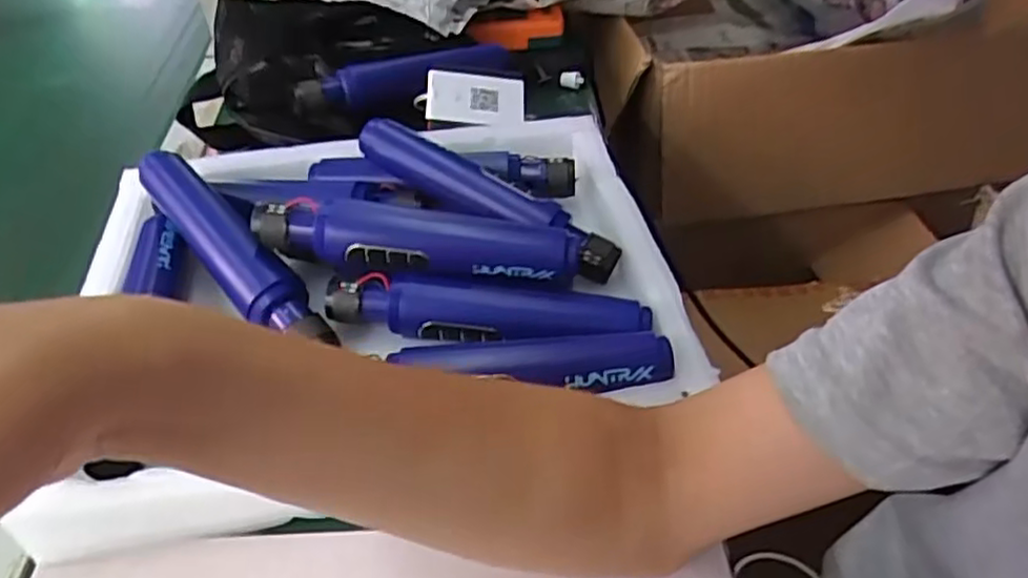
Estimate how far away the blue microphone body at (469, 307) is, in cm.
41.7
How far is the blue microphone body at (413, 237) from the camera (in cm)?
41.9
